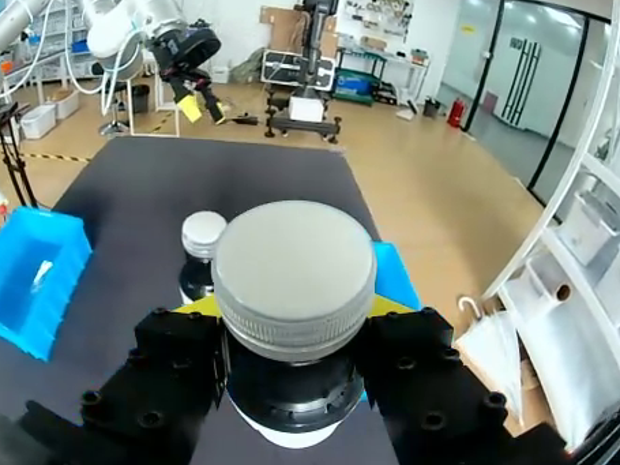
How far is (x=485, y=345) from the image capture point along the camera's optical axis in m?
1.151

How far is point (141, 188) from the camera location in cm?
53.2

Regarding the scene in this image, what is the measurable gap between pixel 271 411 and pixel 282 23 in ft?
13.555

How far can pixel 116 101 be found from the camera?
1.997m

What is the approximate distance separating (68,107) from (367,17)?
4211mm

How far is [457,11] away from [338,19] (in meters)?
2.127

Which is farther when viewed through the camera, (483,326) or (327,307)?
(483,326)

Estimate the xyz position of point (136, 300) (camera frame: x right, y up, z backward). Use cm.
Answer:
(-24.8, -10.9, -35.8)

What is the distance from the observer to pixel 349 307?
76 millimetres

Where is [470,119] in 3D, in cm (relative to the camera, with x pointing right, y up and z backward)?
(245.5, 161.7, -362.5)

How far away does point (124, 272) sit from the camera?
1.267ft

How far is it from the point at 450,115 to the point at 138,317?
464.2 centimetres

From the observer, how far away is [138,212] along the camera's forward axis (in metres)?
0.483

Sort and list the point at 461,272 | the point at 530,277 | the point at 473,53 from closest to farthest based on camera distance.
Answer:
1. the point at 530,277
2. the point at 461,272
3. the point at 473,53

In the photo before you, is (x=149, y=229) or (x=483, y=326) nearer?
(x=149, y=229)

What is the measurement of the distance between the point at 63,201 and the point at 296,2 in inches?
162.75

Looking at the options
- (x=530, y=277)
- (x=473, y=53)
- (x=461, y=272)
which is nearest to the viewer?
(x=530, y=277)

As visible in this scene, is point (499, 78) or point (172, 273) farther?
point (499, 78)

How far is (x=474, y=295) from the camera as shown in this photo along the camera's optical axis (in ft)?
4.913

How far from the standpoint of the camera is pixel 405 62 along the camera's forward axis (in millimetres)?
3737

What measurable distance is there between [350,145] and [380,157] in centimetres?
31.5

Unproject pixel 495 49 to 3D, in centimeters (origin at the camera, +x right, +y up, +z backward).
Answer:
(269.4, 246.3, -285.0)

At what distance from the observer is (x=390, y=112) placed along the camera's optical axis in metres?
3.635
